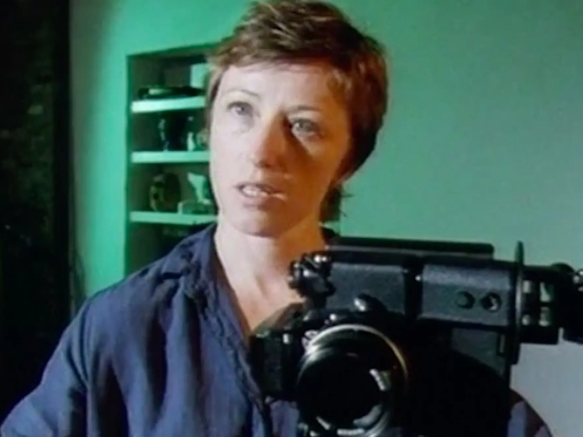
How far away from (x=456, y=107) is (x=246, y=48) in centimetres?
118

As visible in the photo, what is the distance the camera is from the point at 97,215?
2.79m

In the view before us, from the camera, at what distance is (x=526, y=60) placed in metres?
1.73

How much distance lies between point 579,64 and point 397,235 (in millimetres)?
494

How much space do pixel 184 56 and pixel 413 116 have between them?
92 cm

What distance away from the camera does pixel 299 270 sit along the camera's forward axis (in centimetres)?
57

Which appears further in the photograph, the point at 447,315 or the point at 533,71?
the point at 533,71

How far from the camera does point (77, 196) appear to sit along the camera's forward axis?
2.84 m

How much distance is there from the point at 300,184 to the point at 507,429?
249mm

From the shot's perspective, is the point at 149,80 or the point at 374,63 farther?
the point at 149,80

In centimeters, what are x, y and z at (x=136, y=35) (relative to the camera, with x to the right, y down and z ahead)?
(-43, -51, 259)

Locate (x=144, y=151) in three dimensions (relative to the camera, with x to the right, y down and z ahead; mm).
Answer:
(-416, -191, 2646)

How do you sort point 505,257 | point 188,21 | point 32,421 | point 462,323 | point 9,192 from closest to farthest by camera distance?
point 462,323 < point 32,421 < point 505,257 < point 188,21 < point 9,192

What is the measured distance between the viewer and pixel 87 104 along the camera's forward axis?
2783 millimetres

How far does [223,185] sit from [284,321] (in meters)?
0.17

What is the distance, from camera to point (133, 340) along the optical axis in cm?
69

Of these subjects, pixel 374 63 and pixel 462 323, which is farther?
pixel 374 63

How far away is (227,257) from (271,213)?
5cm

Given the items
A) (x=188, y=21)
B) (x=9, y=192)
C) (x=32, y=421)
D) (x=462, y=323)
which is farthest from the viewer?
(x=9, y=192)

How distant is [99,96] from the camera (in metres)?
2.74

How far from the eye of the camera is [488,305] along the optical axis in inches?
20.3

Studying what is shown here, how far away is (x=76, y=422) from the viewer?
2.23ft

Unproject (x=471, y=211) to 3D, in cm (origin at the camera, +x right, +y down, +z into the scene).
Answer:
(35, -1, 182)
